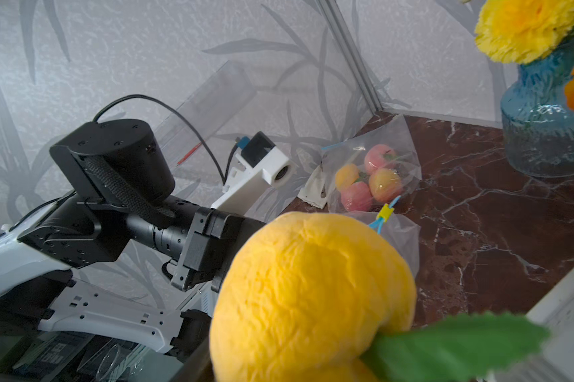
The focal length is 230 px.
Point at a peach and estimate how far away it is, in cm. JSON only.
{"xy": [385, 184], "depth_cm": 47.5}
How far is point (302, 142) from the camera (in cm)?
76.6
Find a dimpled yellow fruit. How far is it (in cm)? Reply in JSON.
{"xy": [348, 174], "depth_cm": 57.1}
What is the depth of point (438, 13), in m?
0.438
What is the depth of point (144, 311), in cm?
42.7
